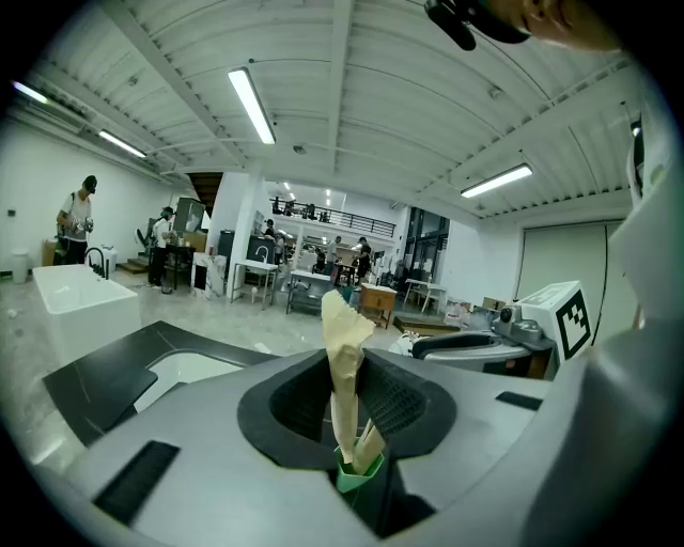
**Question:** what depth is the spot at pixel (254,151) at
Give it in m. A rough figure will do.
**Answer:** roughly 2.62 m

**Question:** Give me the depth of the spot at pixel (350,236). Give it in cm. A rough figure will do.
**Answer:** roughly 512 cm

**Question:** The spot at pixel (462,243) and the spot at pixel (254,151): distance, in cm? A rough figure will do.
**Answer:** roughly 596 cm

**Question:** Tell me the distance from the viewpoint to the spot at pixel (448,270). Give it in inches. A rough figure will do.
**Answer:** roughly 184 in

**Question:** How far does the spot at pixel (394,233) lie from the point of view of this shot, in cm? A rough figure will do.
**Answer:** roughly 532 cm

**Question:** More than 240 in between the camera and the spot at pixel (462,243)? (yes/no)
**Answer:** no

